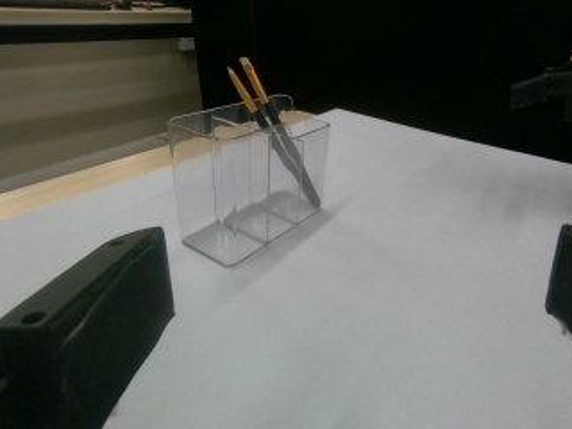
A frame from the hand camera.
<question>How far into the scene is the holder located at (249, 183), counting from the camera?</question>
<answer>~277 millimetres</answer>
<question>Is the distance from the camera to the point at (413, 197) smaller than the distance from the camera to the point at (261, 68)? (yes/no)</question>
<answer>yes</answer>
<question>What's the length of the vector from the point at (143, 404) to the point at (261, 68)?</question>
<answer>~1307 millimetres</answer>
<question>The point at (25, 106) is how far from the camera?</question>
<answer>~1347 millimetres</answer>
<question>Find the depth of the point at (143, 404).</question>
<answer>~200 millimetres</answer>
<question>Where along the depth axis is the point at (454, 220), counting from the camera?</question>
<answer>~371 millimetres</answer>
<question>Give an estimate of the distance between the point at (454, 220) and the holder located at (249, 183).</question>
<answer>~216 millimetres</answer>
